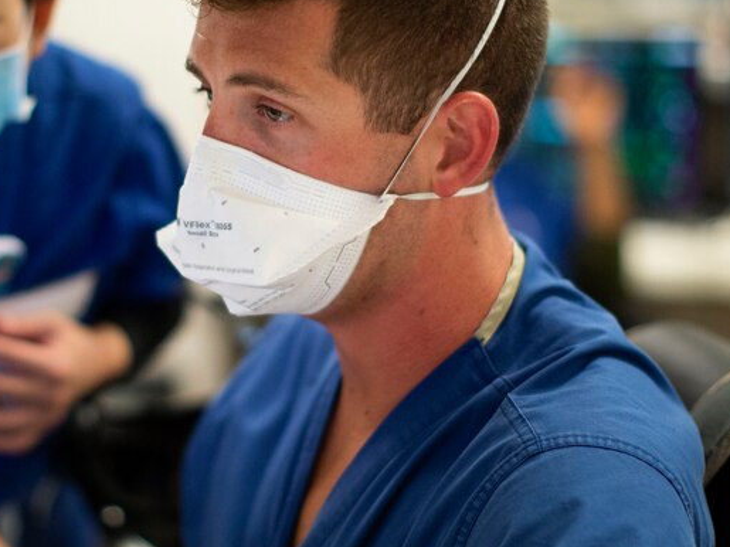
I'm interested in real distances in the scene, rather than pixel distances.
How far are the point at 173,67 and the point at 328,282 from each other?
6.16 ft

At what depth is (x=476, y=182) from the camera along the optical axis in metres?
1.09

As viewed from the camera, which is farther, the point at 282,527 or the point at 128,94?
the point at 128,94

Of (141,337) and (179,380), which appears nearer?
(141,337)

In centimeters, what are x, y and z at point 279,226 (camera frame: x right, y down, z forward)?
(-6, -4, 106)

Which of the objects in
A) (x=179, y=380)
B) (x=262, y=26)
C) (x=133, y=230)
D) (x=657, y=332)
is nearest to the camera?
(x=262, y=26)

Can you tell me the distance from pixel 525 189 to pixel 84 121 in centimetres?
97

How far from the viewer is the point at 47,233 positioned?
1580 millimetres

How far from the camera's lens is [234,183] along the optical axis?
1070mm

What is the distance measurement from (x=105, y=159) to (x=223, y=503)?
529mm

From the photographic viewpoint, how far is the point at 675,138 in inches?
130

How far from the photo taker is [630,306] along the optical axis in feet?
8.17

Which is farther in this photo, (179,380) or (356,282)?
(179,380)

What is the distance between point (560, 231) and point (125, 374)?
98 centimetres

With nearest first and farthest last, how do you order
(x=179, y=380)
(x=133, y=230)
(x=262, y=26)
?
(x=262, y=26) → (x=133, y=230) → (x=179, y=380)

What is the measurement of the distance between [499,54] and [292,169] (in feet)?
0.57

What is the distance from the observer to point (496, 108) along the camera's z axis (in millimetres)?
1076

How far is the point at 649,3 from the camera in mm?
5744

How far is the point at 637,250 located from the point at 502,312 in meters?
2.02

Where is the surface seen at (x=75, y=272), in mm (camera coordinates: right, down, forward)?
(-331, -1, 1625)

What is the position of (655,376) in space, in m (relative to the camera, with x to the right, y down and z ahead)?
(0.21, 0.07, 1.04)

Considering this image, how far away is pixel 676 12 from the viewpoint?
17.0ft

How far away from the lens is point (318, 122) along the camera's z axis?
3.40 ft
